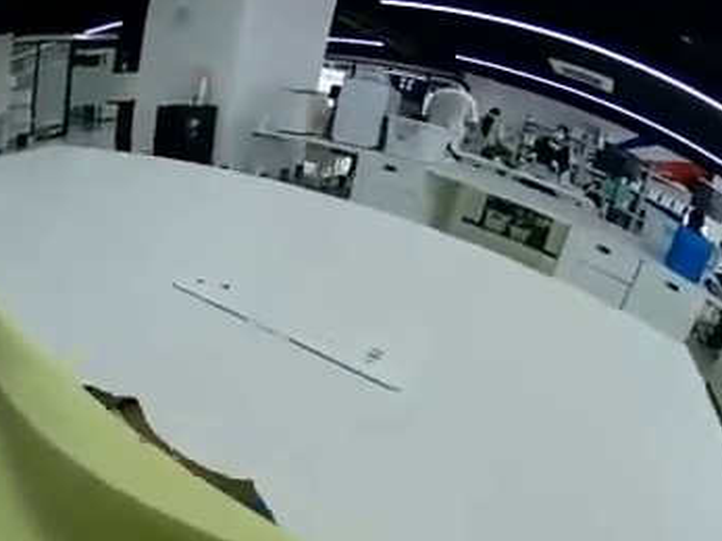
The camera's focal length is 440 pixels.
the point at (410, 161) depth: 2.3 metres
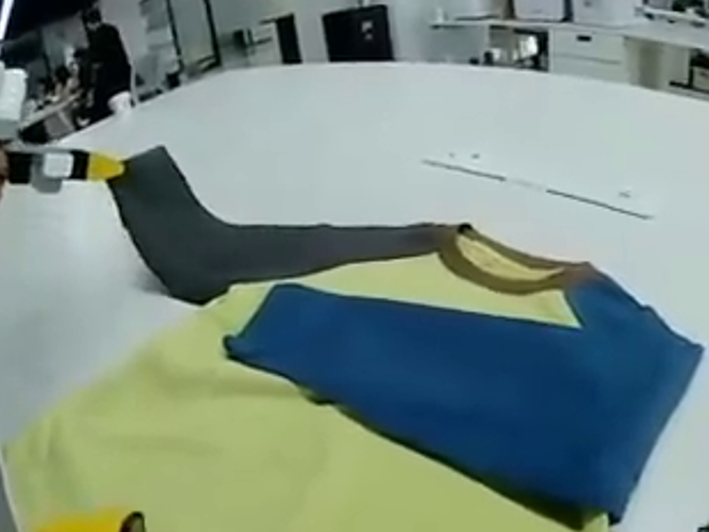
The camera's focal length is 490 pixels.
the point at (384, 138) depth: 0.7 metres
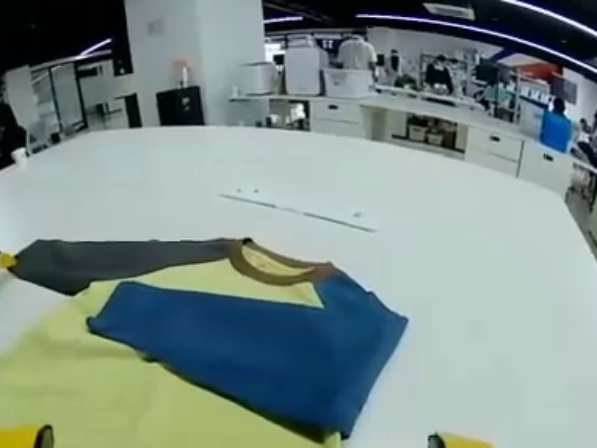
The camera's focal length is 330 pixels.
the white table at (499, 301) depth: 0.4 metres
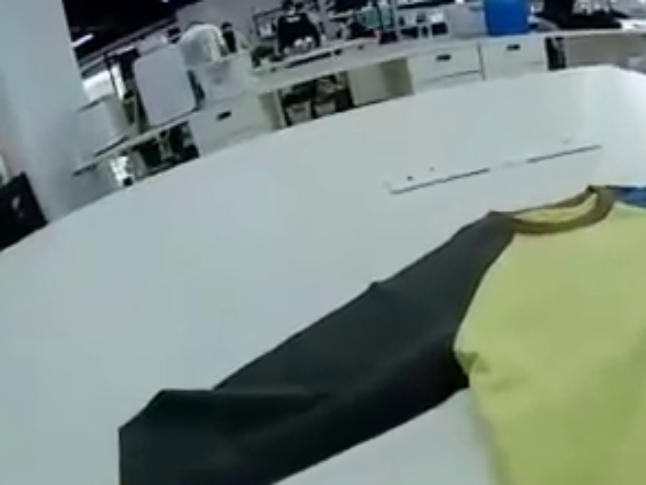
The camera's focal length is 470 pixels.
the dark grey sleeve at (309, 384) depth: 0.3 metres
